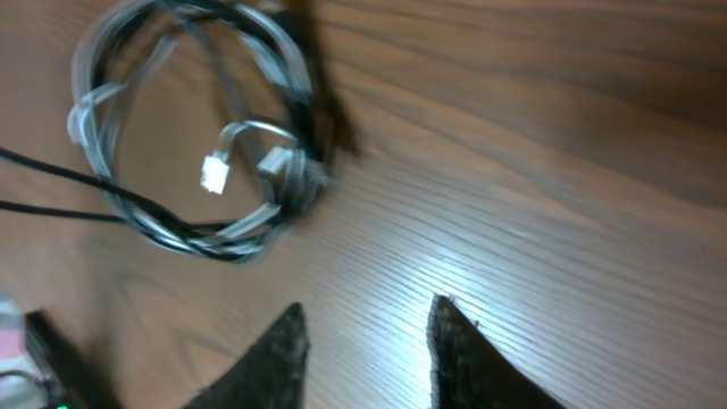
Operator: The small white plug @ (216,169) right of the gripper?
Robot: no
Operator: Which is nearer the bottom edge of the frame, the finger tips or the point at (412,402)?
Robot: the point at (412,402)
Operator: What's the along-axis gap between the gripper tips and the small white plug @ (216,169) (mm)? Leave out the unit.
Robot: 187
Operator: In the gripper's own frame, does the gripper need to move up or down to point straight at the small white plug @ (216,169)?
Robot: down
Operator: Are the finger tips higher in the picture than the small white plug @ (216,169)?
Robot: no
